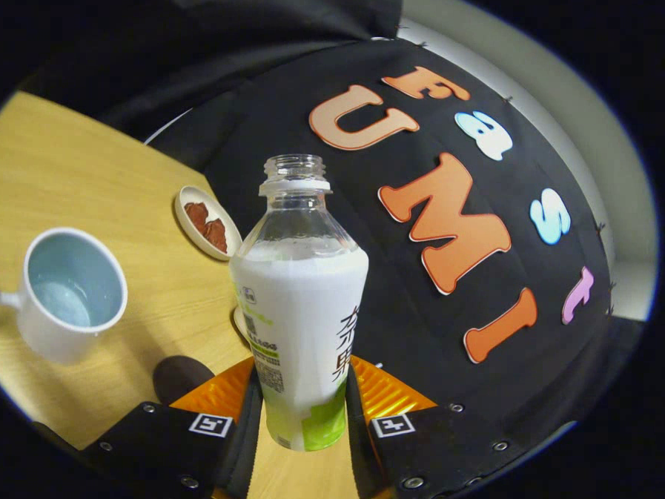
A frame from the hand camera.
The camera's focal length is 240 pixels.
Can the camera see the bottle right now?
yes
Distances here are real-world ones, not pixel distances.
What is the Euclidean distance between point 502,332 and point 262,230?
73.3 centimeters
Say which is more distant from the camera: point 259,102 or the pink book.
No pink book in view, so I can't say.
